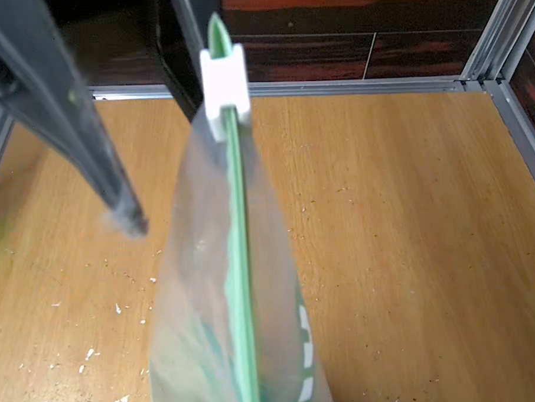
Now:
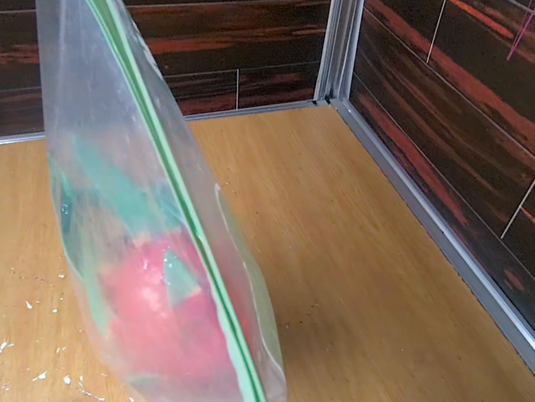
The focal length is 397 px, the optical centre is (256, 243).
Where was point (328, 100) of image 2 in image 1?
[482, 81]
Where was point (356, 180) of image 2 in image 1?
[508, 208]
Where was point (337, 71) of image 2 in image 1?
[504, 45]
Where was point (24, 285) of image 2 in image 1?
[114, 284]
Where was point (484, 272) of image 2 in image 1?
out of view
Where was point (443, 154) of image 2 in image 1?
out of view
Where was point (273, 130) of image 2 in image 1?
[407, 120]
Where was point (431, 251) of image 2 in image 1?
out of view
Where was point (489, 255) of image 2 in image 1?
out of view
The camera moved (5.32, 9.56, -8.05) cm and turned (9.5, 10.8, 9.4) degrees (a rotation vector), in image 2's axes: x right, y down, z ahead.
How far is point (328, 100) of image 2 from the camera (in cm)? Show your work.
Same point in image 1: (482, 81)
Lens distortion: small, but non-square pixels can throw off triangulation
Depth by eye ≈ 80.4 cm
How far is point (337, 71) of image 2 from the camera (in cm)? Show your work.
Same point in image 1: (504, 45)
Lens distortion: small, but non-square pixels can throw off triangulation
Depth by eye ≈ 77.3 cm
